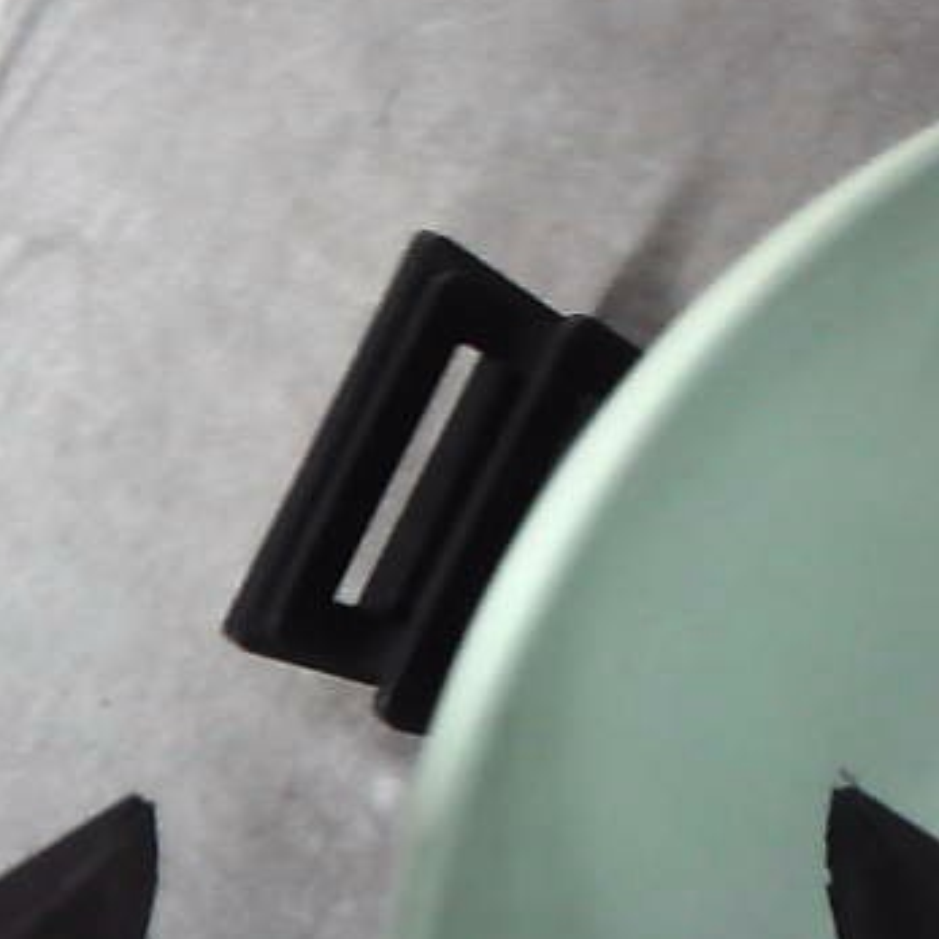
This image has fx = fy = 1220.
Q: The pale green plate located at (913, 515): how do the jaws need to move on all three axes to get there?
A: 2.2 in right, 0.7 in up and 1.9 in forward from the fingertips.
